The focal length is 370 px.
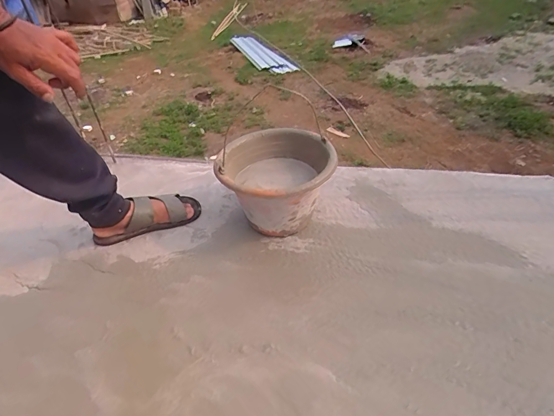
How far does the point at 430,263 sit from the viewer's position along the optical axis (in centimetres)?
75.5

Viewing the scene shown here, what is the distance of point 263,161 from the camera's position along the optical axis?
2.925 feet

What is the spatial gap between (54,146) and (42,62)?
0.555 feet

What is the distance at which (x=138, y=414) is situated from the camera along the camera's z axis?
1.787 feet

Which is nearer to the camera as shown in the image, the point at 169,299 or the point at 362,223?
the point at 169,299

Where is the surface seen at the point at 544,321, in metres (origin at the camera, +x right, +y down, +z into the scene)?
(0.439, 0.186, 0.633)

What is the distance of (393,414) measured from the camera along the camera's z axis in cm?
54.1

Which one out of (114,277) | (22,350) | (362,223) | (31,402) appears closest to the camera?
(31,402)

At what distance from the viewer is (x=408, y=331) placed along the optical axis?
64.1 centimetres

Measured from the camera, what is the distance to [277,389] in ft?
1.88

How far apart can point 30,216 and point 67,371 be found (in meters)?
0.51

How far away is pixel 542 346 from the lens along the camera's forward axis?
23.84 inches

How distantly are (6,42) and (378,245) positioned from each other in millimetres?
717

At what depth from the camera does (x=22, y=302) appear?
28.96 inches

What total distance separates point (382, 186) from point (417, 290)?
34.2cm

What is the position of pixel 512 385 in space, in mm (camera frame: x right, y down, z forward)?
(348, 263, 568)

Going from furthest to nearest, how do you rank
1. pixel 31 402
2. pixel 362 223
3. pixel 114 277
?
pixel 362 223
pixel 114 277
pixel 31 402

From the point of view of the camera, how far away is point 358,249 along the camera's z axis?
789 mm

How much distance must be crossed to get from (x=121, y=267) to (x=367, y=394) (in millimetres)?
554

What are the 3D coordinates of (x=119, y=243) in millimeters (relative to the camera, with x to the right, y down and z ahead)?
(-371, 84, 842)

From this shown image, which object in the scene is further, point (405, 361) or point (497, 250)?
point (497, 250)

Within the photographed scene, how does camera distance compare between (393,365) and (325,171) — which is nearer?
(393,365)

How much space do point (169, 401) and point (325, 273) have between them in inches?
14.39
